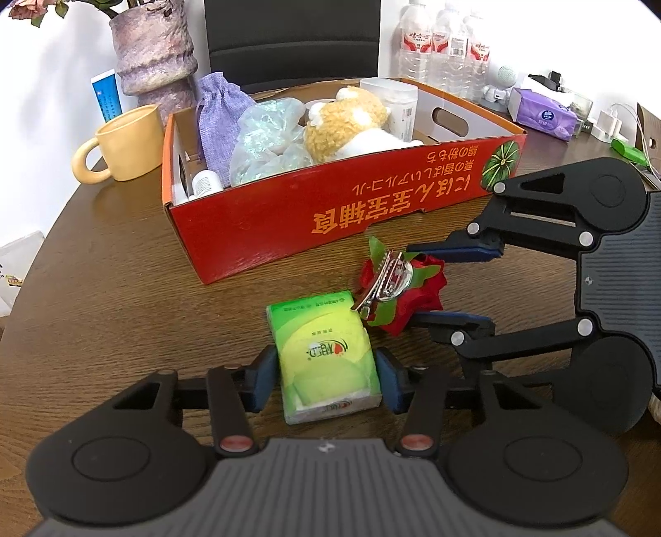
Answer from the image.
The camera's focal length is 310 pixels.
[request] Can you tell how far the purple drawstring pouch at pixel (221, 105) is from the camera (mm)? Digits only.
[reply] 282
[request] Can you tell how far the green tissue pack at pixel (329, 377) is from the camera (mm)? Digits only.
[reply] 137
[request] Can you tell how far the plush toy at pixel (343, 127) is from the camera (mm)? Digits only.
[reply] 236
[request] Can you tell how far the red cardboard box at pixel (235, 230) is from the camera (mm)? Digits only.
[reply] 186
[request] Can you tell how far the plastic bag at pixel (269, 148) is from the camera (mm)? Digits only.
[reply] 253
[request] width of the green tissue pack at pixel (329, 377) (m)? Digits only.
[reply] 0.045
